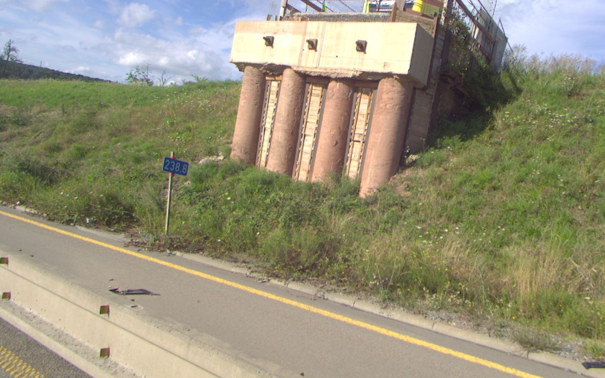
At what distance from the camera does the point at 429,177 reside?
10.7m

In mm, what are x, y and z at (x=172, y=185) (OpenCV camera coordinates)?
(-3696, -102, 13401)

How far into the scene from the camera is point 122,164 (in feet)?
50.1

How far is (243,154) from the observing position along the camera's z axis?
45.9 ft

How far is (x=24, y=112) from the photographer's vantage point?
2849 cm

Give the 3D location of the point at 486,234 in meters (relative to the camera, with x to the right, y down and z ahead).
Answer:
(3.64, 0.88, 8.67)

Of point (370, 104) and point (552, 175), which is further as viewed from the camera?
point (370, 104)

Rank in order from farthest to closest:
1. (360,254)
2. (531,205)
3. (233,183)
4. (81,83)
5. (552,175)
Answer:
(81,83) > (233,183) > (552,175) > (531,205) > (360,254)

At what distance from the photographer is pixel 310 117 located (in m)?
12.9

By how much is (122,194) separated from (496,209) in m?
7.83

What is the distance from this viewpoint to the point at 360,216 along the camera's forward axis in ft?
33.2

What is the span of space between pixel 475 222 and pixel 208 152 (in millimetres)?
8721

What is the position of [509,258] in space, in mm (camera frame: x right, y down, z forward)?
(3474, 1124, 7296)

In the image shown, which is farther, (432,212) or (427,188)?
(427,188)

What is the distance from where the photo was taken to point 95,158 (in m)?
16.6

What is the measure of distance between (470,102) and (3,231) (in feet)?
38.8

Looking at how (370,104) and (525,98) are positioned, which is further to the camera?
(525,98)

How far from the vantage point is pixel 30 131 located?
2196 centimetres

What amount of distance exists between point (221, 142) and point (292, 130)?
3.15 meters

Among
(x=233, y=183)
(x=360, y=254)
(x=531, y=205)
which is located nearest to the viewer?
(x=360, y=254)

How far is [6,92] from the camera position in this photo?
38907mm

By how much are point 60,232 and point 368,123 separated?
7.29 metres

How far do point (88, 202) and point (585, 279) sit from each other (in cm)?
907
